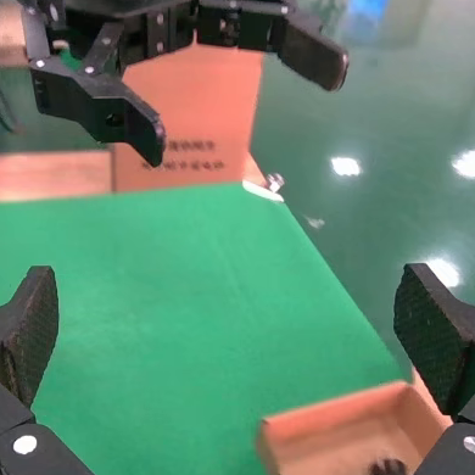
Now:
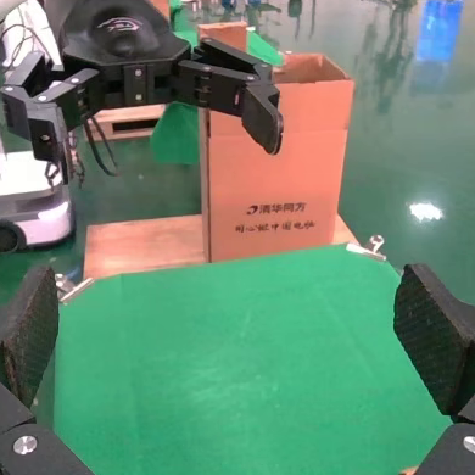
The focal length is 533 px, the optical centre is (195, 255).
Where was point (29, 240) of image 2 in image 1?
out of view
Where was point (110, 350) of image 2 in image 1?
out of view
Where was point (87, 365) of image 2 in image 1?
out of view
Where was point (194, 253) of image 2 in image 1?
[98, 189]
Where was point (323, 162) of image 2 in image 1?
[235, 99]
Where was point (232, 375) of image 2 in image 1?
[101, 314]
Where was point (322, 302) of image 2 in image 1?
[210, 241]
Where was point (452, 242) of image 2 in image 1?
[361, 194]
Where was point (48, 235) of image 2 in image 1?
out of view
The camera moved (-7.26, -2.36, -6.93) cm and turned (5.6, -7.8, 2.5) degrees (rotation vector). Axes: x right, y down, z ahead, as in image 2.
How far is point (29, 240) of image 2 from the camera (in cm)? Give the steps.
In image 1: out of view, so can't triangulate
Estimated depth ≈ 217.6 cm
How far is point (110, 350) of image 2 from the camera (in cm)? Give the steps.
In image 1: out of view, so can't triangulate
Estimated depth ≈ 78.9 cm
